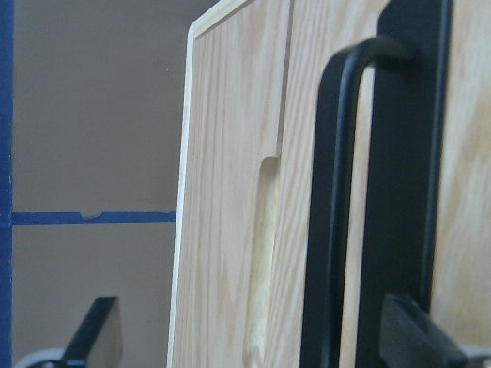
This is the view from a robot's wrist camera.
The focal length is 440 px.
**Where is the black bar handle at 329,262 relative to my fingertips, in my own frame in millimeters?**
22 mm right; 26 mm up; 23 mm back.

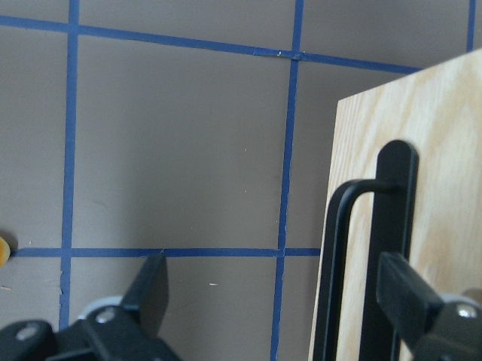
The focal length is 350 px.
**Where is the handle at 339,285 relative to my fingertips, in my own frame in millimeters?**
35 mm right; 19 mm down; 17 mm forward.

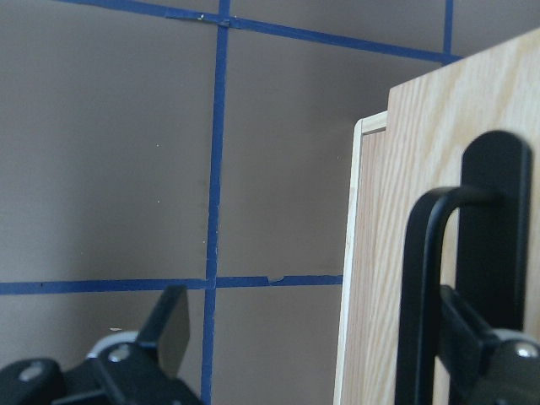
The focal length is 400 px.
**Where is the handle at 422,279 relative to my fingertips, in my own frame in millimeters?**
39 mm right; 16 mm up; 21 mm back.

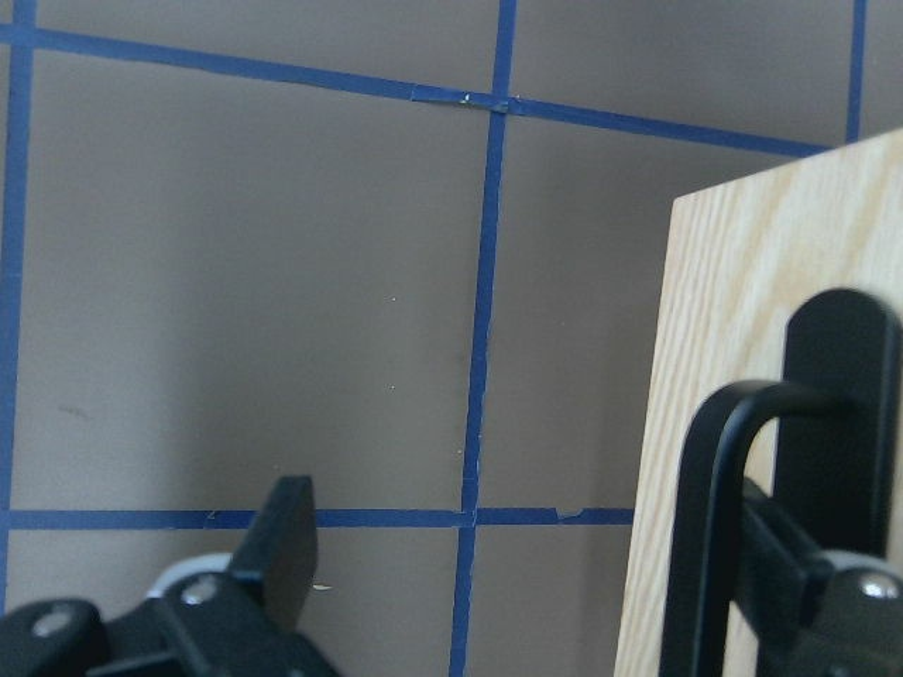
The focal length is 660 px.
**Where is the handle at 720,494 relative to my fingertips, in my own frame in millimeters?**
41 mm right; 12 mm up; 23 mm back.

